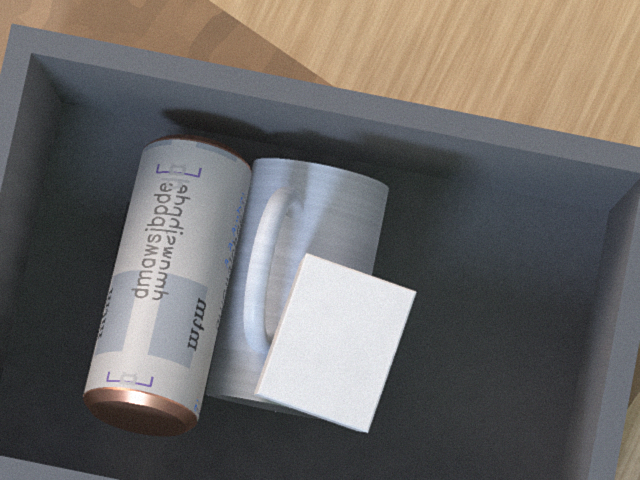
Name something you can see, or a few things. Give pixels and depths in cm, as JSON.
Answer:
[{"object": "box", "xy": [335, 343], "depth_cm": 94.1}]

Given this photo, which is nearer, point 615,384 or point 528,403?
point 615,384

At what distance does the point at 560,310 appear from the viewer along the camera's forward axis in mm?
1077

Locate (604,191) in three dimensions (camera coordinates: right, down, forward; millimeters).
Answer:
(134, -23, 1031)

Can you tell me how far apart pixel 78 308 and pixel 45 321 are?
17mm

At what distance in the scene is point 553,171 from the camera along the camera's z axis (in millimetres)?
1006

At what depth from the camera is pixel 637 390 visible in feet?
3.526

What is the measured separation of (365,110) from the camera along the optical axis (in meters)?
0.971

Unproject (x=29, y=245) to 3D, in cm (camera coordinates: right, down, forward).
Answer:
(-14.3, 0.3, 107.8)

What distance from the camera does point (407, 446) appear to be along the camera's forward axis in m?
1.068

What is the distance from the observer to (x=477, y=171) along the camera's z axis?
1.046m

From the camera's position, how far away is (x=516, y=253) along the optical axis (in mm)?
1080

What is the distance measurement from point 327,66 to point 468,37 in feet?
0.237

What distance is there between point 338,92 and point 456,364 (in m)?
0.173

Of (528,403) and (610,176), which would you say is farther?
(528,403)

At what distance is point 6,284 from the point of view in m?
1.032

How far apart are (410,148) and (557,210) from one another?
0.333ft
